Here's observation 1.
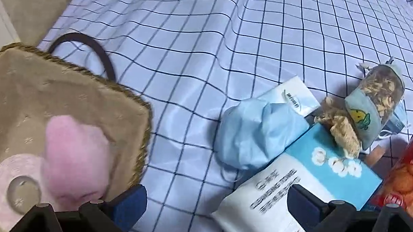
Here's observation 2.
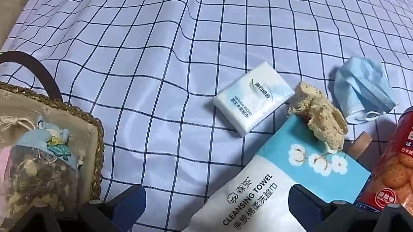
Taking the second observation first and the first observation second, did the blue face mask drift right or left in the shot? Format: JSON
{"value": "left"}

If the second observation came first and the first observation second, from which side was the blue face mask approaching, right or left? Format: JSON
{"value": "right"}

